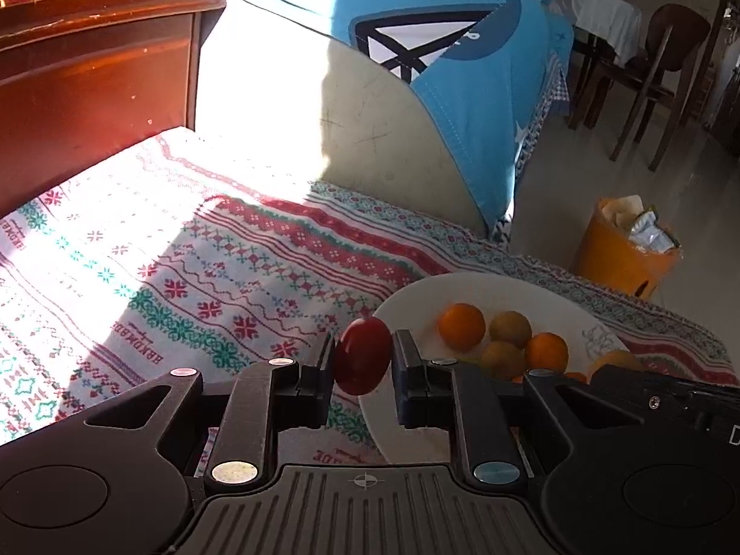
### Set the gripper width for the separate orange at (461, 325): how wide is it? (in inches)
1.2 in

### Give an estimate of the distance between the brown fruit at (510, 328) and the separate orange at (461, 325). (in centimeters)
3.3 cm

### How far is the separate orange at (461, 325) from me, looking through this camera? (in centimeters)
26.9 cm

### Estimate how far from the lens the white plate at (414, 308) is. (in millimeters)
288 mm

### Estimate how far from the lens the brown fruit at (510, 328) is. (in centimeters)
27.0 cm

